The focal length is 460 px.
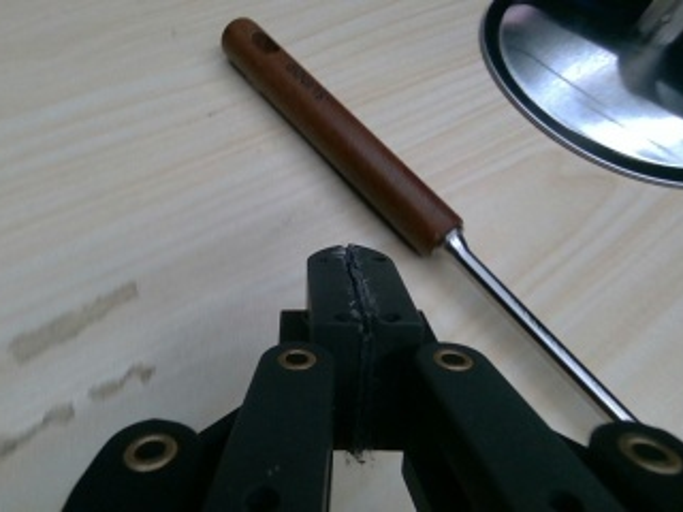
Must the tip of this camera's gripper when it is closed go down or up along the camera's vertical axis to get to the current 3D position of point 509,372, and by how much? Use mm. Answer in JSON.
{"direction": "down", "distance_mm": 30}

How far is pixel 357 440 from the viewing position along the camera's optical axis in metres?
0.080

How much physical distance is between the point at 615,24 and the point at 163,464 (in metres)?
0.281

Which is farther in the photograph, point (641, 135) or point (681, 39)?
point (681, 39)

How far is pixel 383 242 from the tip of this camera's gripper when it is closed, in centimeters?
5.5

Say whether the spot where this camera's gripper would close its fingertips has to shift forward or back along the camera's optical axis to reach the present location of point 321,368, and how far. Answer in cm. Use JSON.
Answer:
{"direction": "back", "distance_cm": 4.4}

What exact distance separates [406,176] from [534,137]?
0.076 m

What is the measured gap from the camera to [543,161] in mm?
199

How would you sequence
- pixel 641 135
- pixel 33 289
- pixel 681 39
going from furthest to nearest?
1. pixel 681 39
2. pixel 641 135
3. pixel 33 289

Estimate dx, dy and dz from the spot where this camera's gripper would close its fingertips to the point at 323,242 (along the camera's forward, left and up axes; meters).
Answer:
(0.048, 0.008, 0.011)

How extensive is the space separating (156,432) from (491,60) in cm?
22.1

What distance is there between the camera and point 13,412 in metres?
0.119

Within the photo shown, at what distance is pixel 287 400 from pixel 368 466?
0.239 ft

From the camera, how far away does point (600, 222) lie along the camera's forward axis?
18.7cm

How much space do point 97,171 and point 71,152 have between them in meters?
0.014

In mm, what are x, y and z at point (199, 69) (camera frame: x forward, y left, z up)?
(194, 61, 81)

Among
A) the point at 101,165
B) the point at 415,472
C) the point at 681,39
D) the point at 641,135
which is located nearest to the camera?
the point at 415,472

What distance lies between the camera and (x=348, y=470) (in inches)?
4.89

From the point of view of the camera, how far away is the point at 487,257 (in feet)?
0.557

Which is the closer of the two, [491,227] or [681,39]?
[491,227]

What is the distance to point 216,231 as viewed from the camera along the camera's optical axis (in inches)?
6.15

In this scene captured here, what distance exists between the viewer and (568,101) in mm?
215

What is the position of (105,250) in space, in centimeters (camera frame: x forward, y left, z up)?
(14.6, 7.8, 0.2)

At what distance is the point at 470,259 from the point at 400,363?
8.9 centimetres

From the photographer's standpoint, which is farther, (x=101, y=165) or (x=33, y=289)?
(x=101, y=165)

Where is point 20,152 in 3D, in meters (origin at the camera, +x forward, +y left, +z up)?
(0.160, 0.118, 0.038)

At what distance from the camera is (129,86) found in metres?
0.183
